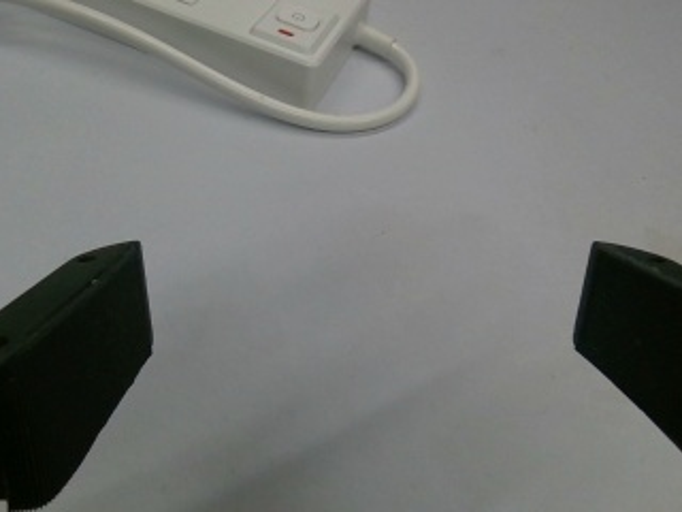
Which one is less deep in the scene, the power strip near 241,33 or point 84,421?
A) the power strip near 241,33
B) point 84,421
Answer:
B
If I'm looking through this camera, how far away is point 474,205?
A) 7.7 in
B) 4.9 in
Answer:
A
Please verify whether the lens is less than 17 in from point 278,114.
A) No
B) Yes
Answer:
B
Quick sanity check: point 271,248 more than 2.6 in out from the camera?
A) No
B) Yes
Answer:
B
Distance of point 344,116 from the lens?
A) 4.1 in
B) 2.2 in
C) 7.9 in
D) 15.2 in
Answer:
C
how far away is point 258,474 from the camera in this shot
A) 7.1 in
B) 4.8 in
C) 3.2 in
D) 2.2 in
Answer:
B
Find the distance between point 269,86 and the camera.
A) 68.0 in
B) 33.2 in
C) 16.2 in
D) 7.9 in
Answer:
D
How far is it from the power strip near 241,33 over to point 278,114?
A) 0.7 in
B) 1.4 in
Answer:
B
